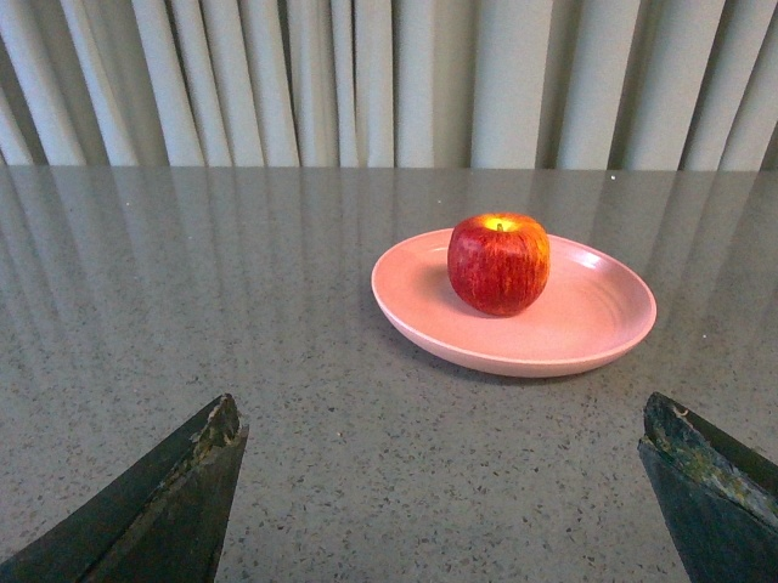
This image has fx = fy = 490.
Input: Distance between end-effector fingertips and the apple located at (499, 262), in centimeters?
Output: approx. 22.1 cm
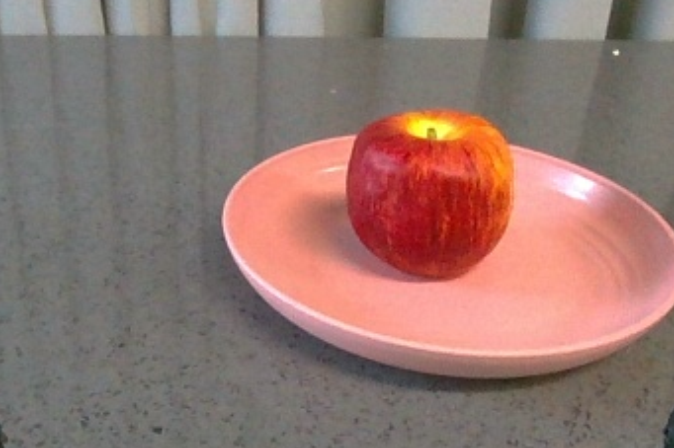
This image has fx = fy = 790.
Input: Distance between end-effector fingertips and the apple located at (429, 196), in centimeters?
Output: approx. 22.1 cm
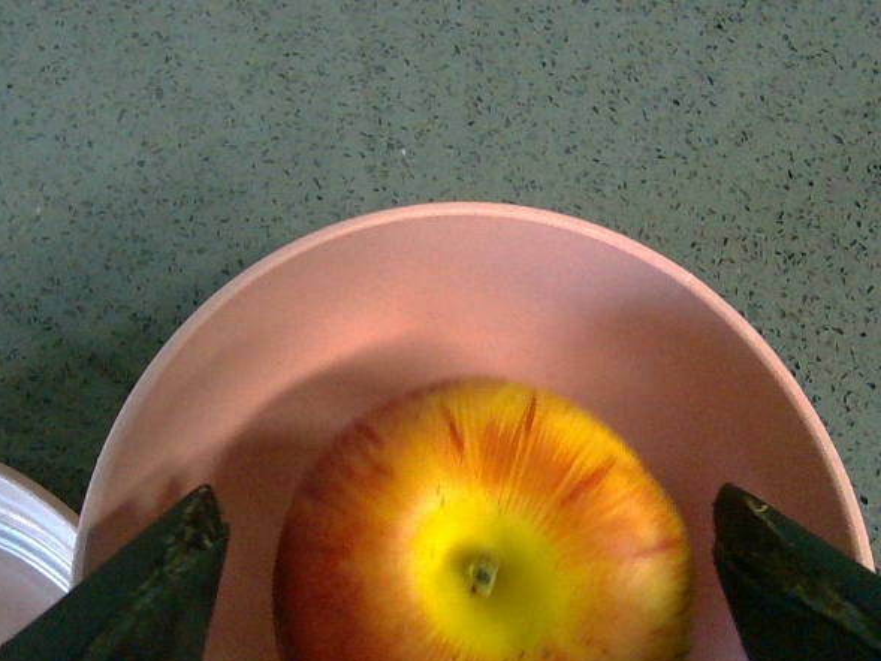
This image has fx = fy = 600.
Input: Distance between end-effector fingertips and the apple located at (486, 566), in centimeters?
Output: approx. 1.9 cm
